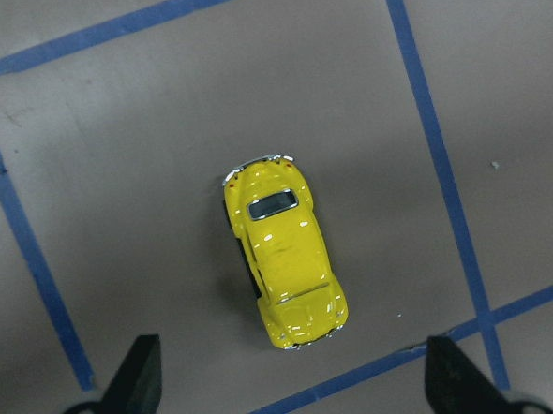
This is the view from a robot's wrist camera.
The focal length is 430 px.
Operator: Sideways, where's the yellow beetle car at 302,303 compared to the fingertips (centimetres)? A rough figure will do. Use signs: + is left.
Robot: -1
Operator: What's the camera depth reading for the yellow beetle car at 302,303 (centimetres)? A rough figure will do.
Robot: 22
